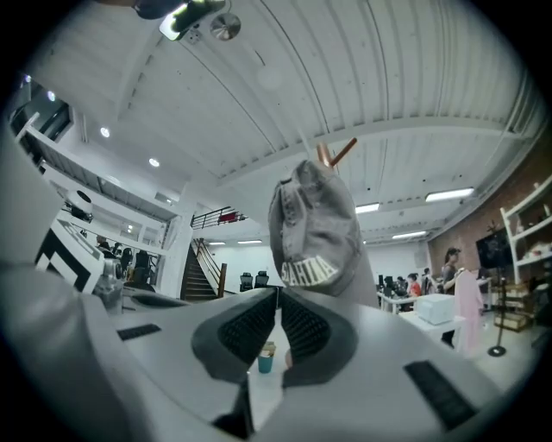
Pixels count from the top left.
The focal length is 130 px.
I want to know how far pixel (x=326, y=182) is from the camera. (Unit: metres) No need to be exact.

0.17 metres

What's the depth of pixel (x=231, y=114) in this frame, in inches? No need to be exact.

45 inches

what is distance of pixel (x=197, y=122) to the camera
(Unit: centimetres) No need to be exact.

119 centimetres

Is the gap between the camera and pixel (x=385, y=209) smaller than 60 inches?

no

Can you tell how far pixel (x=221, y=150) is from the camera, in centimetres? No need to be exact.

161 centimetres

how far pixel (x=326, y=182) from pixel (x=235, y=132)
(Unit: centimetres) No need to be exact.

169 centimetres

